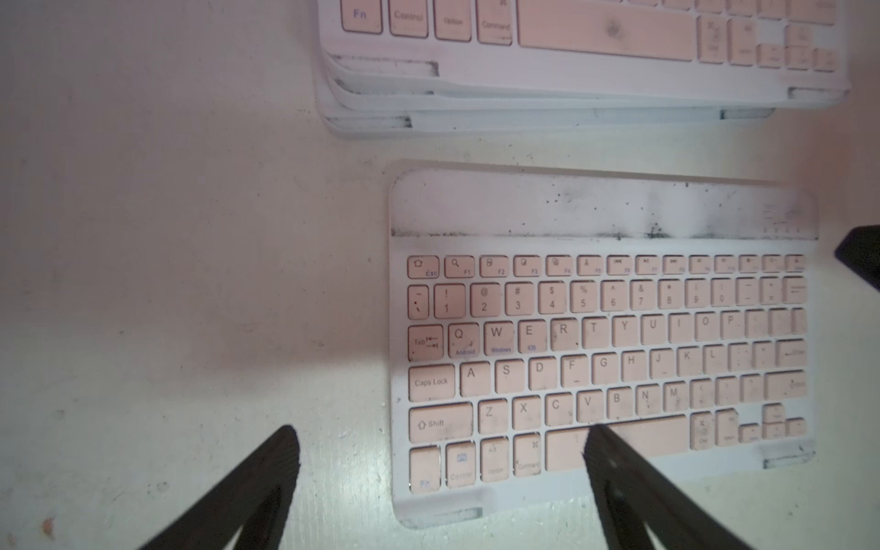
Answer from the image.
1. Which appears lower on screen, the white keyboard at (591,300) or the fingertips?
The fingertips.
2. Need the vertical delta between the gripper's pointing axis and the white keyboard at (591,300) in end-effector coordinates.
Up: 0.4 cm.
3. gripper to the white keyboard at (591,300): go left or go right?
Right.
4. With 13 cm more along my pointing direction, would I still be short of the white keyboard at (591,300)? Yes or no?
No.
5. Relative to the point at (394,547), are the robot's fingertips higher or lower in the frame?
Higher.
